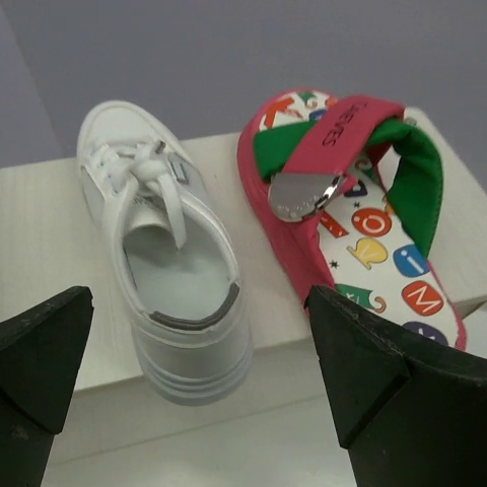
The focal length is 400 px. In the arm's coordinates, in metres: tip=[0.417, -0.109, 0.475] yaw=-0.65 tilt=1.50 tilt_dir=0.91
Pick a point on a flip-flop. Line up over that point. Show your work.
Flip-flop: at (355, 235)
Where the gripper would land: (197, 330)
Gap right in the picture ≈ 0.103 m
Gap up in the picture ≈ 0.084 m
Picture right, in the arm's axes = (cos(yaw), sin(yaw)) = (cos(-0.65), sin(-0.65)) = (0.796, -0.605)
Picture up, in the arm's axes = (-sin(yaw), cos(yaw)) = (0.605, 0.796)
Move = gap right * picture right + gap up * picture up = 0.103 * (0.796, -0.605) + 0.084 * (0.605, 0.796) = (0.133, 0.005) m
Goal = tip + move = (0.417, -0.109) + (0.133, 0.005) = (0.550, -0.104) m
Length of the move = sqrt(0.133^2 + 0.005^2) = 0.133 m
Lined up before the move (within 0.02 m)? 0.133 >= 0.02, so no
